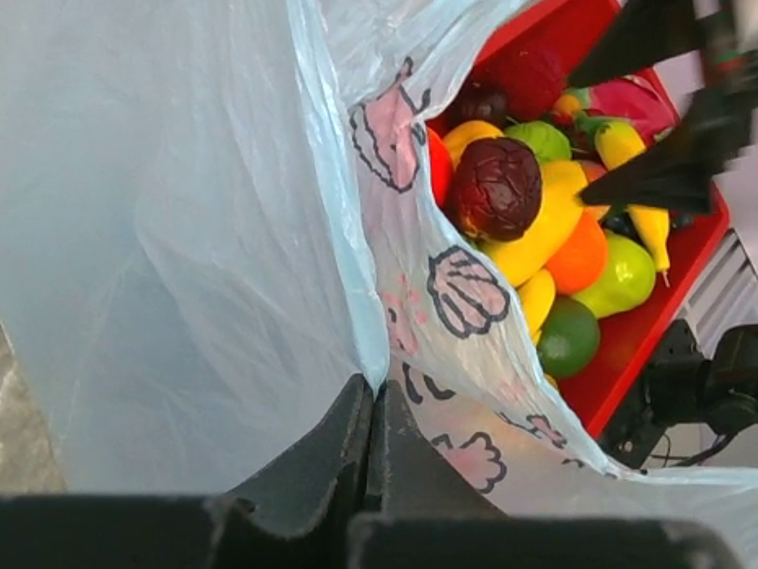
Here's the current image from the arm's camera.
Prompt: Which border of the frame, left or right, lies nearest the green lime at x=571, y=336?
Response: right

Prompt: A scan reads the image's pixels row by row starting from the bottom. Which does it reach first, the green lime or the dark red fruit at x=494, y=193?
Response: the green lime

